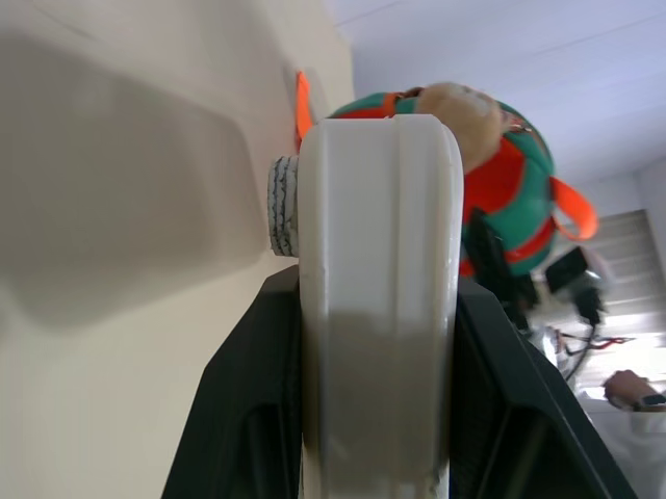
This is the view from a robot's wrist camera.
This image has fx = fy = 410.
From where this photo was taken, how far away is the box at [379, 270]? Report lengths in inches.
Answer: 2.7 in
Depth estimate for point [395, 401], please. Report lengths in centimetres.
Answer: 6.9 cm
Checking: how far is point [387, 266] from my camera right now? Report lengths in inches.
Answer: 2.7 in
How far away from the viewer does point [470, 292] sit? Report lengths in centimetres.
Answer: 7.6 cm
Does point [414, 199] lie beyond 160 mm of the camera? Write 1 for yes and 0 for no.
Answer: 0
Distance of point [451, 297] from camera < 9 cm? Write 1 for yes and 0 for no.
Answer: 1
